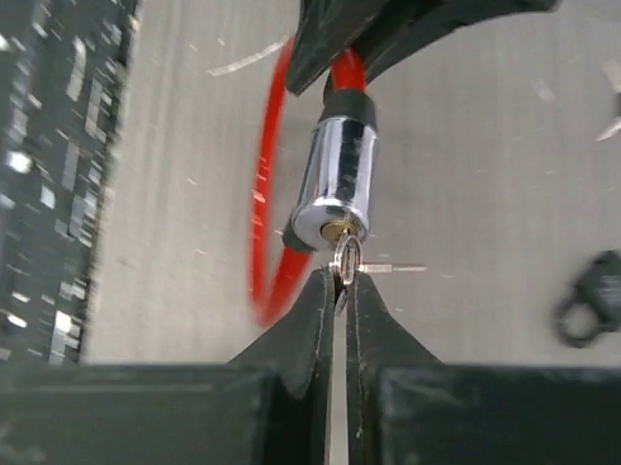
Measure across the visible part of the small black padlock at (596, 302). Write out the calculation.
Real span ≈ 5.4 cm
Opposite edges: (576, 280), (620, 329)
Apparent span = sqrt((620 - 576)^2 + (329 - 280)^2) = 66 px
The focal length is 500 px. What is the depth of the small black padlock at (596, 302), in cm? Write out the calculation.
Depth = focal length * real span / apparent span = 500 * 5.4 / 66 = 40.9 cm
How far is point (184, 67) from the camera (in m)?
0.406
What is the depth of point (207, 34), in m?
0.417
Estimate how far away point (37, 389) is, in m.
0.033
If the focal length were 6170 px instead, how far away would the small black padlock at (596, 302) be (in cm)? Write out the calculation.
Depth = focal length * real span / apparent span = 6170 * 5.4 / 66 = 504.8 cm
